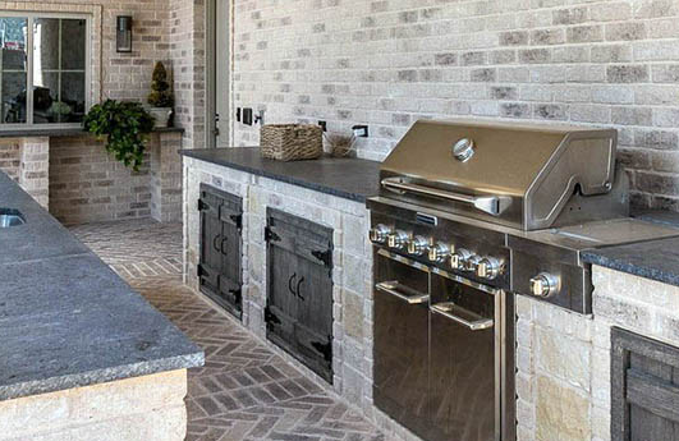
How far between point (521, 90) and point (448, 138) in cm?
66

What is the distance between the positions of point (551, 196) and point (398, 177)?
2.63ft

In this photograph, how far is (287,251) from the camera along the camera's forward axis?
4.25m

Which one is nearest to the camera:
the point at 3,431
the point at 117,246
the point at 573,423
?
the point at 3,431

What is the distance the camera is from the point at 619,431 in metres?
2.24

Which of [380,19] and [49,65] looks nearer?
[380,19]

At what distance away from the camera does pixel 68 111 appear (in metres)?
8.27

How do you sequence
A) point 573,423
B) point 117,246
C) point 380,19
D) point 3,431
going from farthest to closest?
point 117,246 > point 380,19 > point 573,423 > point 3,431

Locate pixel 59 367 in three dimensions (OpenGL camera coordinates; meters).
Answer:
(-0.50, -0.26, -1.47)

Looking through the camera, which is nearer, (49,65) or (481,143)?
(481,143)

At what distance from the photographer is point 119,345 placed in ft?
5.19

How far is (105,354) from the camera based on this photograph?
1536 mm

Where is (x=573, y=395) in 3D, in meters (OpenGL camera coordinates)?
(0.69, -0.51, -2.39)

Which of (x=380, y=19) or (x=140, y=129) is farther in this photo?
(x=140, y=129)

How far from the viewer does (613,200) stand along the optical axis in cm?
283

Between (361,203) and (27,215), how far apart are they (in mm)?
1341

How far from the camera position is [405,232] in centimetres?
305

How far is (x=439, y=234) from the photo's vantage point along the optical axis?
9.40 feet

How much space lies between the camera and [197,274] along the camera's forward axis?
5.65 meters

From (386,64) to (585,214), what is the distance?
2157mm

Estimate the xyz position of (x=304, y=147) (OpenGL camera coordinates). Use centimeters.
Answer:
(-21, 45, -488)

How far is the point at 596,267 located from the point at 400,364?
1120 millimetres

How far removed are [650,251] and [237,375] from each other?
2447 mm
